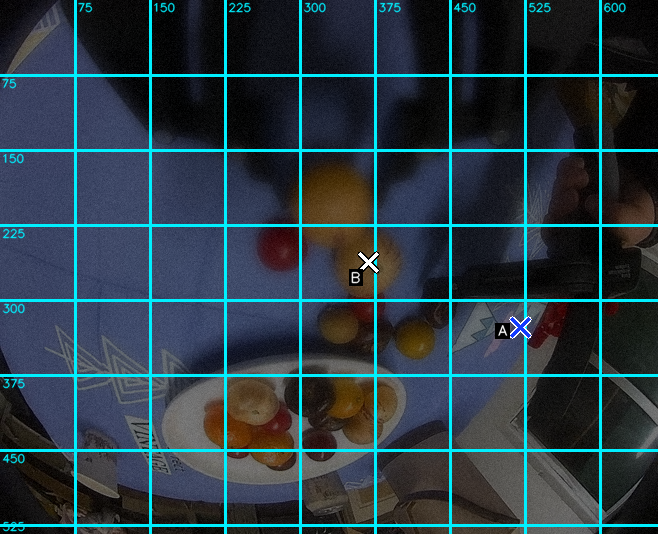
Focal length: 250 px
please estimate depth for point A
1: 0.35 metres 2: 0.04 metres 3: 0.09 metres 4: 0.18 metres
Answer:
1
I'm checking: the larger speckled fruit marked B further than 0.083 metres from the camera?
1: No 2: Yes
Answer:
2
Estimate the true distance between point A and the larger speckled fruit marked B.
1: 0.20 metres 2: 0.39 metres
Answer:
2
